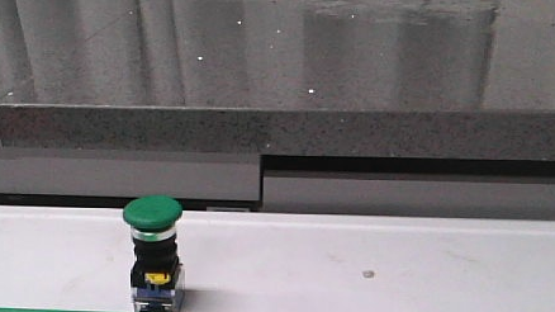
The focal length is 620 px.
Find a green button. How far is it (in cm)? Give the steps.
Position in the image: (156, 212)
Endpoints: (123, 213), (181, 213)
Size in pixels = 181 - 123 = 58 px
Actual size: about 3.7 cm
Depth = focal length * actual size / size in pixels = 620 * 3.7 / 58 = 39.6 cm
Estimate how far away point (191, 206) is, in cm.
56.8
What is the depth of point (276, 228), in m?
0.524
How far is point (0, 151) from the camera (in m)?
0.557
